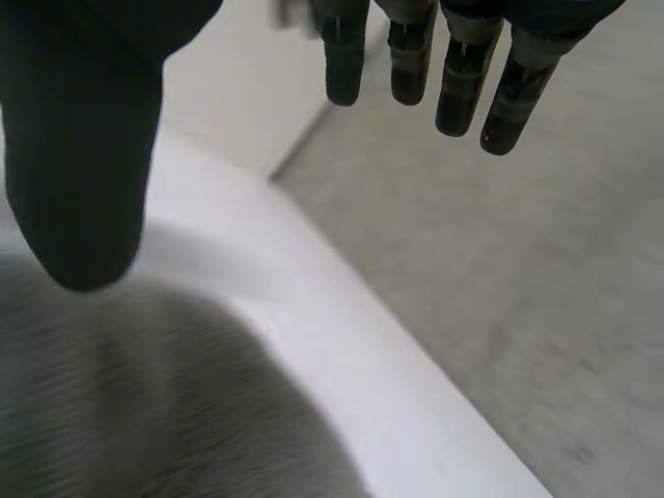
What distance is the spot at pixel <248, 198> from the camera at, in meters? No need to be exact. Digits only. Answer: 0.66
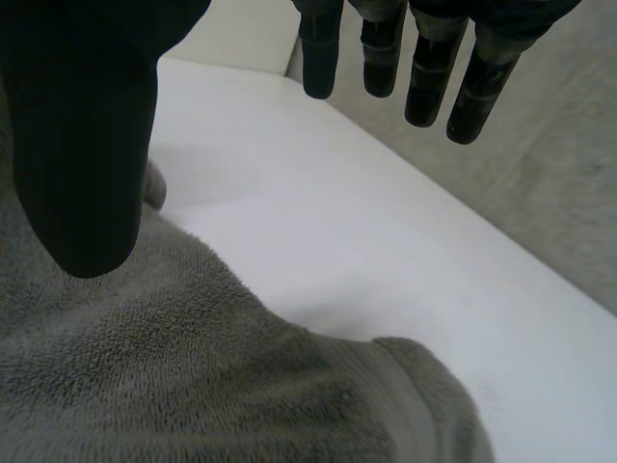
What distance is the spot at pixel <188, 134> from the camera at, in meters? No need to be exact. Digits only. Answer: 0.51
